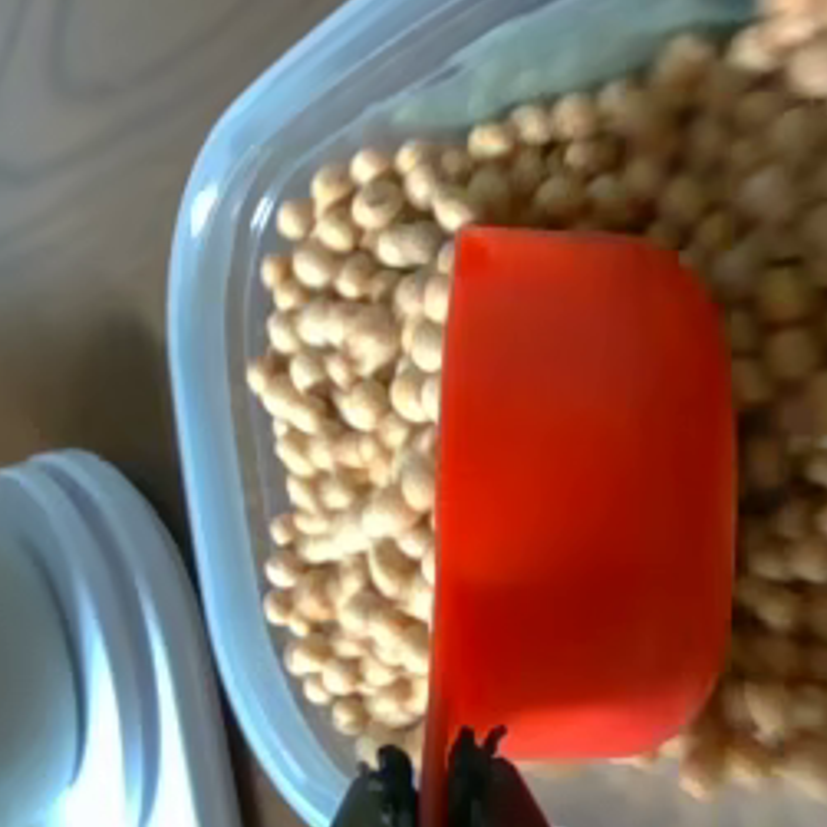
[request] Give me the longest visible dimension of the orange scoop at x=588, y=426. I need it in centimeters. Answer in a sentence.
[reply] Tip to tip, the orange scoop at x=588, y=426 measures about 5.5 cm.
